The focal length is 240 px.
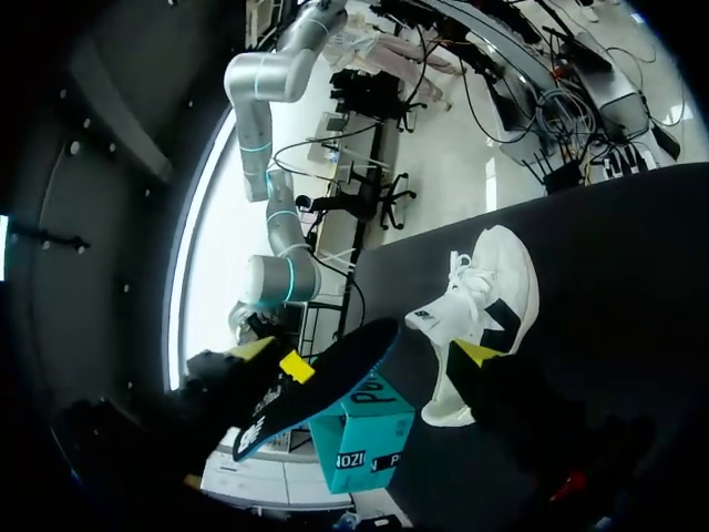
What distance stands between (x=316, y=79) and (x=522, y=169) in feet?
12.73

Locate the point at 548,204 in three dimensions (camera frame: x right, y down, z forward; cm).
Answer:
(27.4, -8.1, 24.6)

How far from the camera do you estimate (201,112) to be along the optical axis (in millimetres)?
2369

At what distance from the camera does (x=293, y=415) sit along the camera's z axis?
0.595 ft

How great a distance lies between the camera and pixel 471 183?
4.790 ft

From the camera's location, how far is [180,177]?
2349mm

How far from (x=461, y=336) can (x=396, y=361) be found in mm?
364

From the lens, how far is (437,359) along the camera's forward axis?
0.42m

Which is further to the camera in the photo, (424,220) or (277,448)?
(277,448)

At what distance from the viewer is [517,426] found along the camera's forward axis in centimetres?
4.2

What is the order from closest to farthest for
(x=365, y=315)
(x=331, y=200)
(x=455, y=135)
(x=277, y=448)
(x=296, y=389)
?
(x=296, y=389)
(x=365, y=315)
(x=455, y=135)
(x=331, y=200)
(x=277, y=448)

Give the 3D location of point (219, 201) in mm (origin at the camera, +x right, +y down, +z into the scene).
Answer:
(-1948, -840, 2791)

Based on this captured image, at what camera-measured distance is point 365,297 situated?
0.87 meters

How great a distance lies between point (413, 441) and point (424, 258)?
1.421 feet

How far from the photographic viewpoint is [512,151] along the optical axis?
0.78 metres

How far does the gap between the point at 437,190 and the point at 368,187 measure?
26.50 inches

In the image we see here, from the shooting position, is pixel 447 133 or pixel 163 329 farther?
pixel 163 329

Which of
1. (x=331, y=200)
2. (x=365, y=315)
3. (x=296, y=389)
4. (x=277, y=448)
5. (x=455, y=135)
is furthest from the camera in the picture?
(x=277, y=448)

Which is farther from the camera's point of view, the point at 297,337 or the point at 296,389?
the point at 297,337

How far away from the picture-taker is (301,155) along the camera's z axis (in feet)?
10.36

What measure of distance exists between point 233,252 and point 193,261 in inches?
25.07

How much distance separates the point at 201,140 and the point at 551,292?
376.0 cm

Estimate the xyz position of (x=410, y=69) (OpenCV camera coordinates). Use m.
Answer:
(0.498, -1.843, 1.643)
